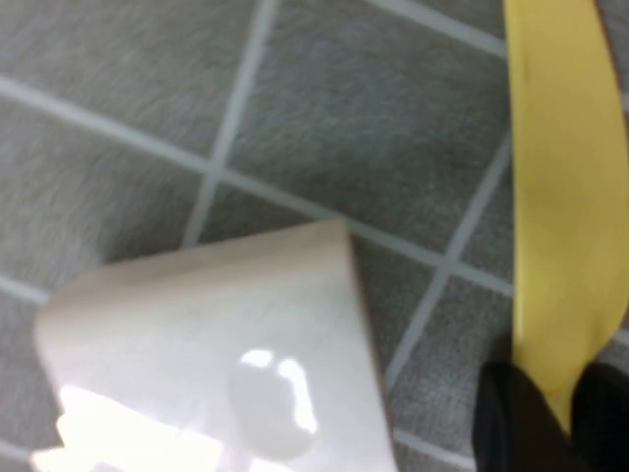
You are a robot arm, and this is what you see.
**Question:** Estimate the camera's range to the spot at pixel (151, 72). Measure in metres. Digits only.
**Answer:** 0.116

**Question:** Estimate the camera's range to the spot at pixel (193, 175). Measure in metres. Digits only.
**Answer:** 0.122

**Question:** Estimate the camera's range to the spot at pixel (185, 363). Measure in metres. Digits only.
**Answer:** 0.099

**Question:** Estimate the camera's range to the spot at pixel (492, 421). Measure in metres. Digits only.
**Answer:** 0.098

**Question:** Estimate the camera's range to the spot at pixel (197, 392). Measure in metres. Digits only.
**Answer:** 0.101

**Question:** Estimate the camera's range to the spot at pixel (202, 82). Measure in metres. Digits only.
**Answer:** 0.116

